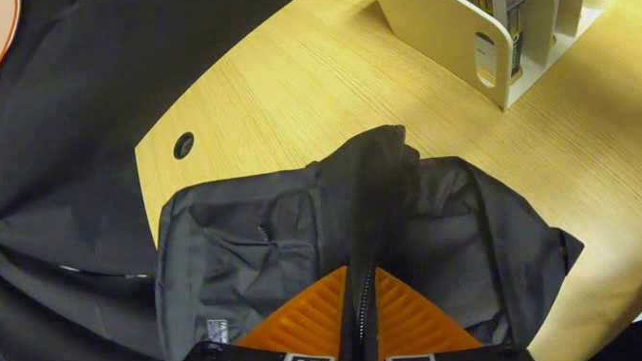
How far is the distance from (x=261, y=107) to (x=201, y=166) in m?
0.150

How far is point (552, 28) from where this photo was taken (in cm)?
20.5

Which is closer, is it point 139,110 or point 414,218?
point 414,218

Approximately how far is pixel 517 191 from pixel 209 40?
1.899 feet

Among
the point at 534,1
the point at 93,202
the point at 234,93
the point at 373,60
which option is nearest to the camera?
the point at 534,1

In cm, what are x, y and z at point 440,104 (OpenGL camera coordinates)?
(14.5, 10.4, -33.8)

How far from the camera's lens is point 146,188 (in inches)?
21.40

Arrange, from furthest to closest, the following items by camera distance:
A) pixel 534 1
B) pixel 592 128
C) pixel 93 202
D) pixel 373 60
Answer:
pixel 93 202, pixel 373 60, pixel 592 128, pixel 534 1

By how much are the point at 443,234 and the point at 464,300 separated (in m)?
0.075

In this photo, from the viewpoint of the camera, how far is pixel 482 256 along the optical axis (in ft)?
0.793

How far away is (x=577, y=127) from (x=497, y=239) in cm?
19.1

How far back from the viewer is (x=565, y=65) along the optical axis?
272 mm

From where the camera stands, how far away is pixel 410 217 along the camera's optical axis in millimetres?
274

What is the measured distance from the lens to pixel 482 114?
31.0 centimetres

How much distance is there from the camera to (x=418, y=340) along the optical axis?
0.087 m

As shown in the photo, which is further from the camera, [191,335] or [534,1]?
[191,335]

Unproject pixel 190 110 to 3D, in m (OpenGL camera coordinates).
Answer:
(-0.262, 0.150, -0.547)

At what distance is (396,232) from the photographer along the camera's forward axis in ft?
0.893

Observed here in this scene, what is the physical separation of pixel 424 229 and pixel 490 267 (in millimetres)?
77

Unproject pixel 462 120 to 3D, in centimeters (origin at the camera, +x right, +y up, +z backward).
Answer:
(16.5, 7.8, -32.1)

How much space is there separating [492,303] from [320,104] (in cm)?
35.2

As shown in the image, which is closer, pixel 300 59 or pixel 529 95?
pixel 529 95

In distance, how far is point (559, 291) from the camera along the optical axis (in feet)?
0.729
